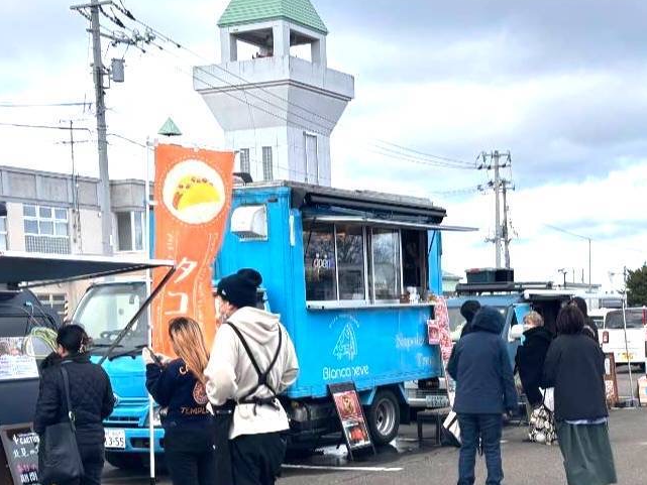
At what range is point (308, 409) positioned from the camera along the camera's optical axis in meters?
12.2

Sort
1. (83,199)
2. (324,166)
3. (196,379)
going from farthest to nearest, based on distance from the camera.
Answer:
(83,199)
(324,166)
(196,379)

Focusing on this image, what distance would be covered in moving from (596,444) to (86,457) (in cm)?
432

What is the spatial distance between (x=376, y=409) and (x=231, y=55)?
3355cm

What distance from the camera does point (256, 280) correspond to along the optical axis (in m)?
6.89

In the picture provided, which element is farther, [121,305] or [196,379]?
[121,305]

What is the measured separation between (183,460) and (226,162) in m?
3.35

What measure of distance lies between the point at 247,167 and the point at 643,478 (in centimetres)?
3434

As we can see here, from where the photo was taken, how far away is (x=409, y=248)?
47.7ft

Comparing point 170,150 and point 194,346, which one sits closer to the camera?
point 194,346

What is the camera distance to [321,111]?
149ft

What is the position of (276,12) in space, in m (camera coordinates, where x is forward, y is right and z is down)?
(44.38, -1.89, -9.25)

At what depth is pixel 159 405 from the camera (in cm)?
759

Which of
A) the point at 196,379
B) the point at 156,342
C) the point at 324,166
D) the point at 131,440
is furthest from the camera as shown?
the point at 324,166

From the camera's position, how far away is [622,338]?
27324 millimetres

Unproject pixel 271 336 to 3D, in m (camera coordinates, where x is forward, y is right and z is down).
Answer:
(6.67, -0.32, 0.57)

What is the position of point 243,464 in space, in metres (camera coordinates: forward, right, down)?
(6.50, -0.47, 1.32)

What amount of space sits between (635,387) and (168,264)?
14.9 metres

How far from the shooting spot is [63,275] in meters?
8.66

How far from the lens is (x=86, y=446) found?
7691 mm

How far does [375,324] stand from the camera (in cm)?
1342

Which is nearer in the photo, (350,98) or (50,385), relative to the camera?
(50,385)

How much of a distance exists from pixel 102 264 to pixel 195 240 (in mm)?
1889
